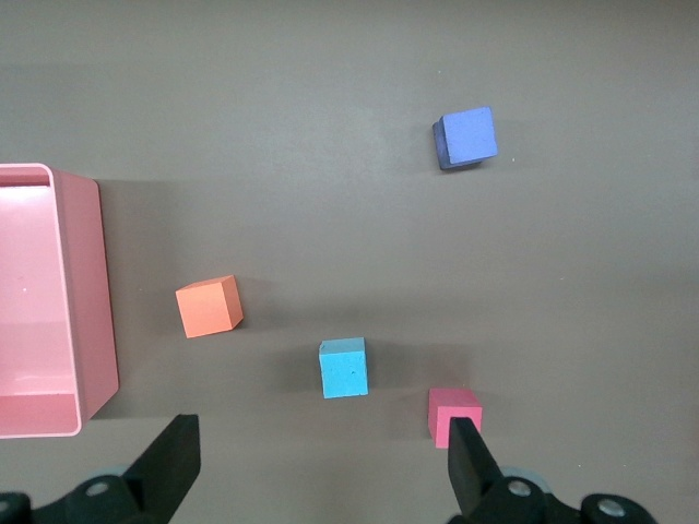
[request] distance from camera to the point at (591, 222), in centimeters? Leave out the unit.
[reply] 58.1
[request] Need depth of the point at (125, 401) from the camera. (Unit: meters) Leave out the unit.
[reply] 0.607
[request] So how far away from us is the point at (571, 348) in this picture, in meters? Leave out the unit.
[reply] 0.604
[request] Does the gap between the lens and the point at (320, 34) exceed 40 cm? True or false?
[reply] True.
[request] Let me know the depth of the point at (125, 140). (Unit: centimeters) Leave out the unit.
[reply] 56.0
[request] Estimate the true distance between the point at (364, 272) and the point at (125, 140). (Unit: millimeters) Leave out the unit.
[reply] 366
